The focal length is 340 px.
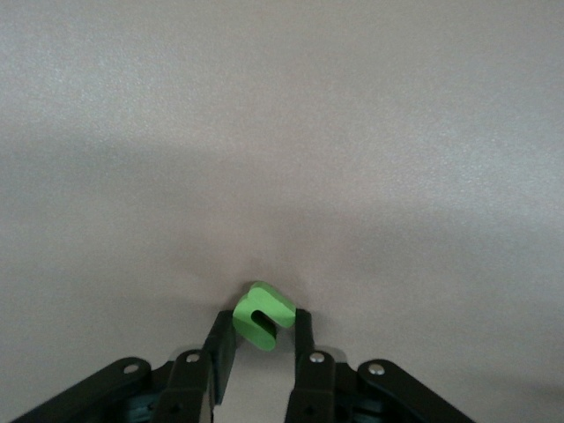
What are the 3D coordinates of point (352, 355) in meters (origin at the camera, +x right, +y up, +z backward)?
(0.032, -0.065, -0.159)

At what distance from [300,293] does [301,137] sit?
0.225ft

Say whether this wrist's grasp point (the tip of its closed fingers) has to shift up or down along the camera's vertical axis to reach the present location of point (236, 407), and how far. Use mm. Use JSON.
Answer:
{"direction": "down", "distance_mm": 29}

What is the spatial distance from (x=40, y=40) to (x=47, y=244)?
0.279 feet

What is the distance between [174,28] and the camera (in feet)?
0.45

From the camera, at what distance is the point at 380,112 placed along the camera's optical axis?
0.14 meters

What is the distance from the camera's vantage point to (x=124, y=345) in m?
0.16

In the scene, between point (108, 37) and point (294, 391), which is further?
point (108, 37)

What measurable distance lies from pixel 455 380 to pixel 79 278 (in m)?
0.18

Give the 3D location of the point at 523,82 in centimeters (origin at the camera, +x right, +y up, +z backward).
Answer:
(10.1, 5.6, -14.3)

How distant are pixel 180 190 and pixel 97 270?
5.2 centimetres

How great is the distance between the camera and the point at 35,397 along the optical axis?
0.521ft

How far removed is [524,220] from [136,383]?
16.8 centimetres

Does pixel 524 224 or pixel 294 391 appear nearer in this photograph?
pixel 294 391

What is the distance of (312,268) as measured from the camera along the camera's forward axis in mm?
153

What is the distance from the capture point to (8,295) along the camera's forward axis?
0.15 metres

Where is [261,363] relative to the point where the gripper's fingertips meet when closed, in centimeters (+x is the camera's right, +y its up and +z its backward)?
(-0.1, -0.7, 0.6)

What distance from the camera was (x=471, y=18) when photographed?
0.457 feet

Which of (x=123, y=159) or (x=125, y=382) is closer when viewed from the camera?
(x=125, y=382)

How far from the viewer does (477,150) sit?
14.7cm

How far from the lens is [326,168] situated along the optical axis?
147mm

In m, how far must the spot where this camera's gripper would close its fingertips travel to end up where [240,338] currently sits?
0.01

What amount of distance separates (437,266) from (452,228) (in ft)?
0.06

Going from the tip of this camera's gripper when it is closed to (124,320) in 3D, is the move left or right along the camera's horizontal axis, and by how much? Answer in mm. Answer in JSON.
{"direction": "left", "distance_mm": 63}

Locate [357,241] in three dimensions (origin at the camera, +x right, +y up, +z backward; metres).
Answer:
(0.032, -0.012, -0.151)
